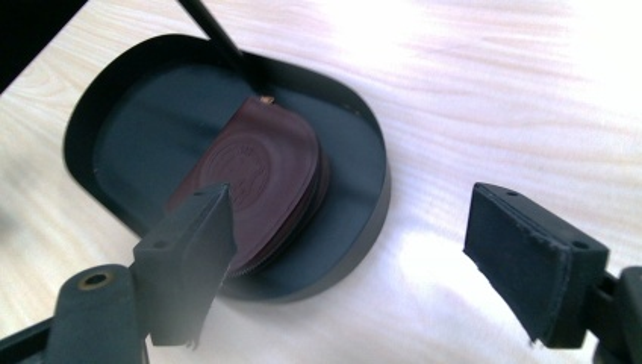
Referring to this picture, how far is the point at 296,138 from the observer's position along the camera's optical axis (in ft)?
0.656

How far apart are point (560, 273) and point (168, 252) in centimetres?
7.8

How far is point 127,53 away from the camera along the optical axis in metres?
0.304

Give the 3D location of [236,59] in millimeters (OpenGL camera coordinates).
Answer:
(-61, 89, -241)

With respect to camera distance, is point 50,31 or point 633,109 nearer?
point 633,109

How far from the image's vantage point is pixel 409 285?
0.180 m

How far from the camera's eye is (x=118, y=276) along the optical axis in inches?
2.50

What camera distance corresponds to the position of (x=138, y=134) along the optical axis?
298 mm

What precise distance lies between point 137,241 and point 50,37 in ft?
1.397

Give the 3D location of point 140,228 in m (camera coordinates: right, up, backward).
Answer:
(-0.137, -0.035, -0.249)

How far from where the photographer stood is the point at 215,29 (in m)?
0.218

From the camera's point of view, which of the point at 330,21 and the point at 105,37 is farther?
the point at 105,37

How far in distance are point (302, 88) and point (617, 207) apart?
0.203 m

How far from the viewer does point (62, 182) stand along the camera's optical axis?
0.997ft

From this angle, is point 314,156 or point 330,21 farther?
point 330,21

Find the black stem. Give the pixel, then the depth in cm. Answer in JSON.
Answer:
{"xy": [215, 35], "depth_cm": 22.0}

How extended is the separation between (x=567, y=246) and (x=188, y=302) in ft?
0.256

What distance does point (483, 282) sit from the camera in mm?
169
